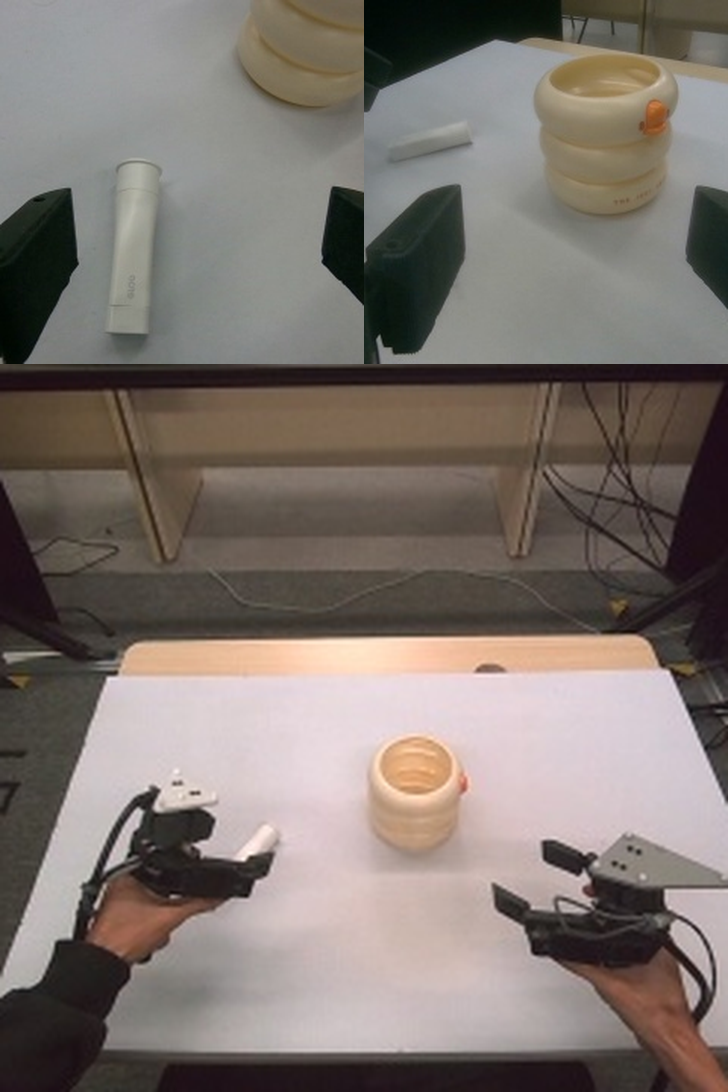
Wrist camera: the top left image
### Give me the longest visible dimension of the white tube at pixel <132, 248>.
89 mm

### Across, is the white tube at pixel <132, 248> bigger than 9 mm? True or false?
true

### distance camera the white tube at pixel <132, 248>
167 mm

